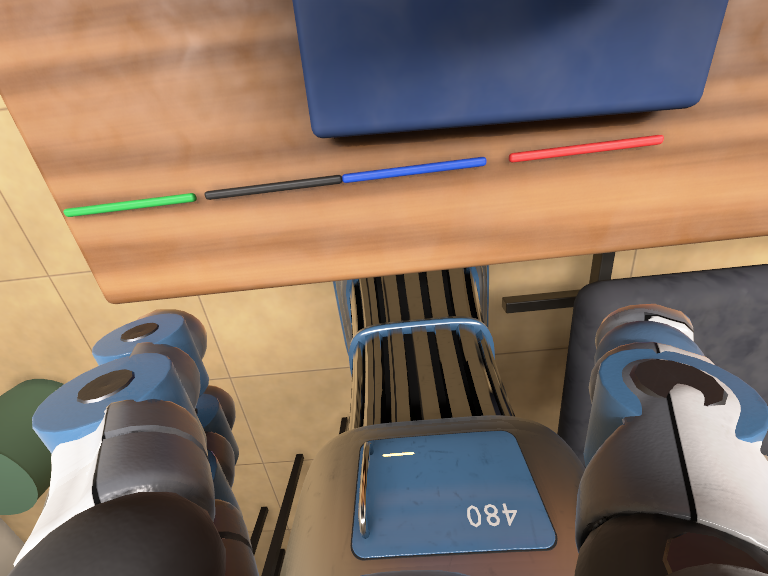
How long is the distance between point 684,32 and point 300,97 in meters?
0.285

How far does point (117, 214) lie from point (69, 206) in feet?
0.148

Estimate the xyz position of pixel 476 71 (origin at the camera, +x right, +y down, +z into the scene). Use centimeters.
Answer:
(6.8, -15.8, 24.8)

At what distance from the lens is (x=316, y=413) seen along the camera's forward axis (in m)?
1.434

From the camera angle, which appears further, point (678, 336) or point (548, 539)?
point (548, 539)

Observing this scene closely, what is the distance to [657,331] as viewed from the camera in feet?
0.285

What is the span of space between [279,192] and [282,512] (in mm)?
1396

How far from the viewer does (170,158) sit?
309 millimetres

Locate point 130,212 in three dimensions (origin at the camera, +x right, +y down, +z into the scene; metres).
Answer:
(-0.246, -0.073, 0.330)

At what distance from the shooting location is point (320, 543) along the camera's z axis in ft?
1.053

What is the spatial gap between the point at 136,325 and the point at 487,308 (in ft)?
3.436

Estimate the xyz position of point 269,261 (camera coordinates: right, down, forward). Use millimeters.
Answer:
(-118, -27, 349)

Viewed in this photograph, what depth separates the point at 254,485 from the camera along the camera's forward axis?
163.3cm

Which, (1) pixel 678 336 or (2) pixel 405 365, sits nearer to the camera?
(1) pixel 678 336

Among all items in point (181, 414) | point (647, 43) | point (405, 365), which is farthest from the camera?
point (405, 365)

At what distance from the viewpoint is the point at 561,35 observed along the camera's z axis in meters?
0.238

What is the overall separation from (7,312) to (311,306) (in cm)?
112.4

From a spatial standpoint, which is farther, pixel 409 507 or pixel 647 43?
pixel 409 507

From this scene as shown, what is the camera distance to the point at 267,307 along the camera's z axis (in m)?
1.225

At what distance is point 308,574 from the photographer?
30.1cm

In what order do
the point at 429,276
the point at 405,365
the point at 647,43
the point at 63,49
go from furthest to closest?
the point at 429,276 > the point at 405,365 > the point at 63,49 > the point at 647,43

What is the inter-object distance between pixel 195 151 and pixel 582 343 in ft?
2.381

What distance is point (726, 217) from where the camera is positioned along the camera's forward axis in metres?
0.324
